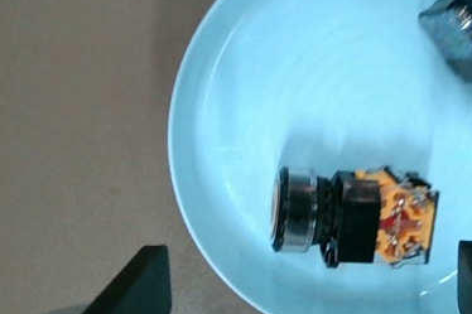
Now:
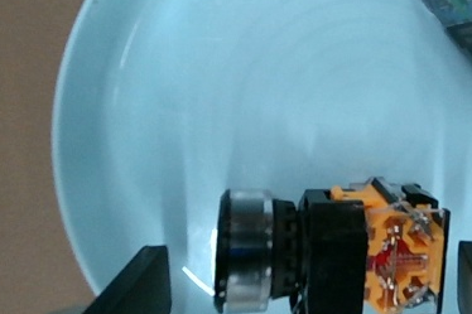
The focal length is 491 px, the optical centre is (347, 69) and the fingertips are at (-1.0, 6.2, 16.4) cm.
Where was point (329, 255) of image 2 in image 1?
[354, 217]
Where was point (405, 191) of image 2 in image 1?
[408, 176]
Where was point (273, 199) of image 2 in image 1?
[316, 176]
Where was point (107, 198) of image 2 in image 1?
[198, 168]
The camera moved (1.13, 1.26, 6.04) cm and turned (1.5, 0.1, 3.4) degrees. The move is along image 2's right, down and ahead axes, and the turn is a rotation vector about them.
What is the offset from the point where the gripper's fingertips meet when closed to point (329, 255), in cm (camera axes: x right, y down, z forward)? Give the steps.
Match in image 1: (354, 217)
Lens distortion: small
With the camera's turn undone = (354, 217) rotated by (-1.5, -0.1, -3.4) degrees = (362, 230)
Shift in x = 362 − 329 = 33 px
Pixels from centre = 362 − 347 = 15 px
Depth = (focal length × move right − pixels from centre × move ahead) / shift = (491 × 1.13 − 15 × 6.04) / 33 = (554.83 − 90.6) / 33 = 464.23 / 33 = 14.1 cm
Right of the camera = (x − centre x) × depth / focal length = (329 − 347) × 14.1 / 491 = -0.5 cm
Down from the camera = (y − centre y) × depth / focal length = (255 − 69) × 14.1 / 491 = 5.3 cm
From the fingertips = (right, down, depth) − fingertips = (-0.5, 5.3, 14.1) − (-1.0, 6.2, 16.4) = (0.5, -0.9, -2.3) cm
Between the fingers? maybe
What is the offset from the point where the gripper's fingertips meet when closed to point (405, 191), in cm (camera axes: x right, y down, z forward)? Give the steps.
Match in image 1: (408, 176)
Lens distortion: small
With the camera's turn undone = (408, 176) rotated by (-1.5, -0.1, -3.4) degrees = (414, 186)
Shift in x = 414 − 405 = 9 px, too small to triangulate
Estimated depth ≈ 16.0 cm
Right of the camera = (x − centre x) × depth / focal length = (405 − 347) × 16.0 / 491 = 1.9 cm
Down from the camera = (y − centre y) × depth / focal length = (191 − 69) × 16.0 / 491 = 4.0 cm
From the fingertips = (right, down, depth) − fingertips = (1.9, 4.0, 16.0) − (-1.0, 6.2, 16.4) = (2.9, -2.2, -0.4) cm
Between the fingers? no
